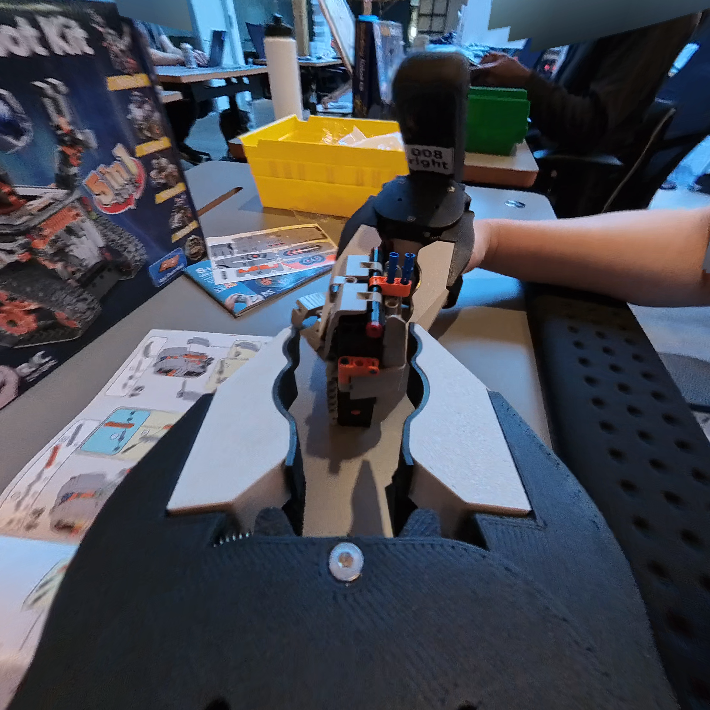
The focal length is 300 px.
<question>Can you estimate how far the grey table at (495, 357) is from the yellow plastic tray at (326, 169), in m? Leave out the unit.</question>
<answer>0.369</answer>
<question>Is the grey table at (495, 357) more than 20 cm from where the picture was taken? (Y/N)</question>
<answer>Y.</answer>
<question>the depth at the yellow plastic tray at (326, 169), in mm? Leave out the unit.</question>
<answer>447</answer>
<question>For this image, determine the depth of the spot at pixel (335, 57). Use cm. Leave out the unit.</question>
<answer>376.2</answer>
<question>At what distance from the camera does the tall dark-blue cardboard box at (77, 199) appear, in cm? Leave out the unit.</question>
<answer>24.4</answer>
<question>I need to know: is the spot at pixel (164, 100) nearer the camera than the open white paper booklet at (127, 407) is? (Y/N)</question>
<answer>N.</answer>
